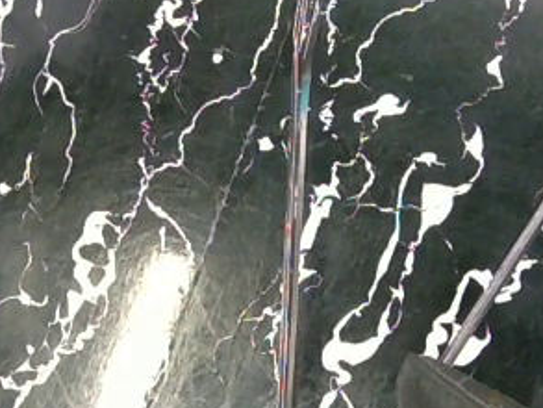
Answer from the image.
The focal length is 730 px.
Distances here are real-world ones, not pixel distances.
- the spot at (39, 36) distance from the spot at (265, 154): 13.7 cm
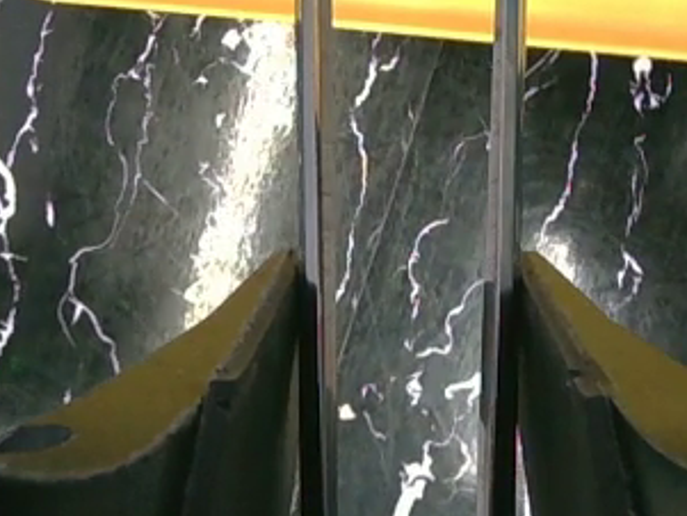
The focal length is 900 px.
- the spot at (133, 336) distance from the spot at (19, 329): 5.3 cm
